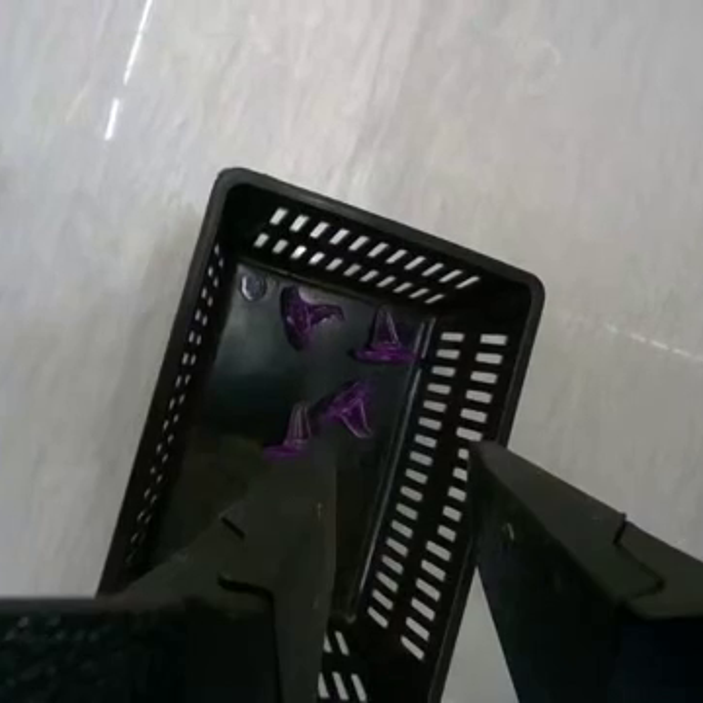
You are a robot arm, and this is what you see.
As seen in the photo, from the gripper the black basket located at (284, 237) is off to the left.
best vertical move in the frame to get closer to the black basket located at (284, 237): up
